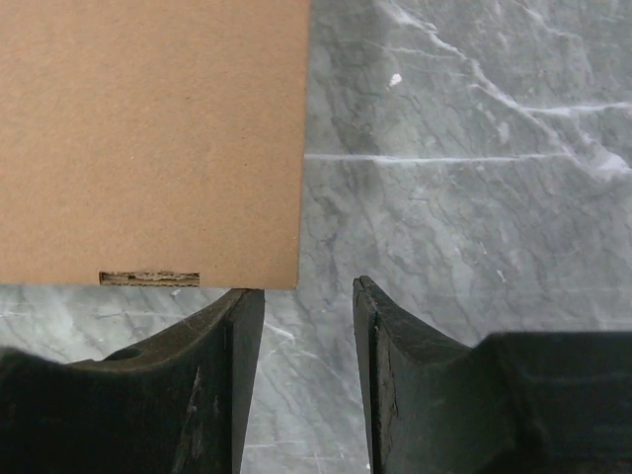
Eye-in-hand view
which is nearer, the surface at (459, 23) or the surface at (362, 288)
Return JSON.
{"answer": "surface at (362, 288)"}
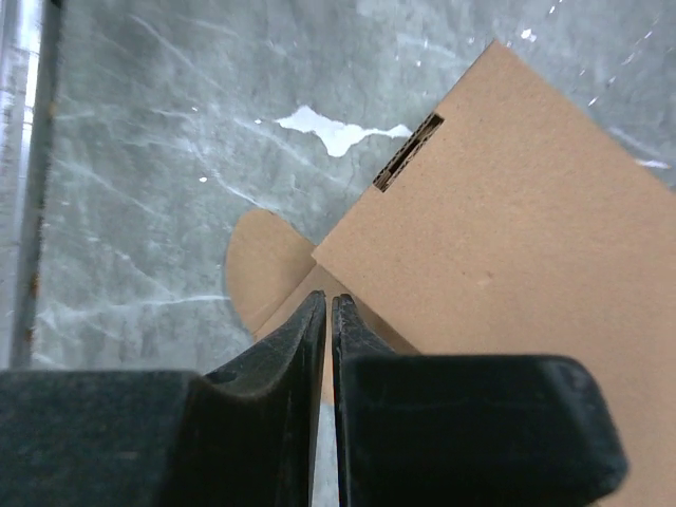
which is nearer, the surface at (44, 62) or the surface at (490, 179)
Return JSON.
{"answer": "surface at (490, 179)"}
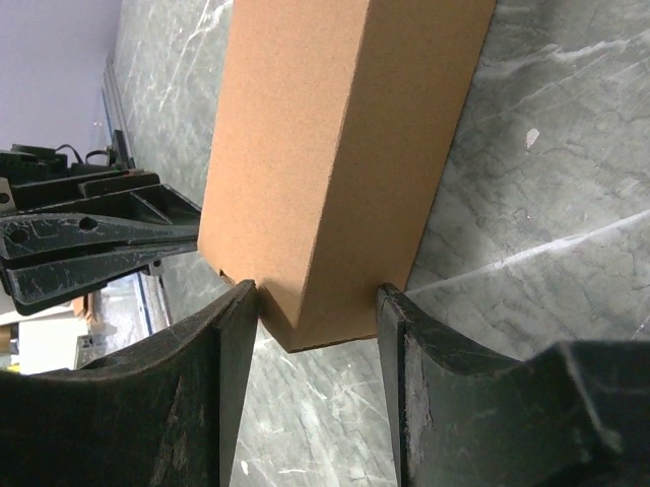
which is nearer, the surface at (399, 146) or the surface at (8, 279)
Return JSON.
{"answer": "surface at (399, 146)"}
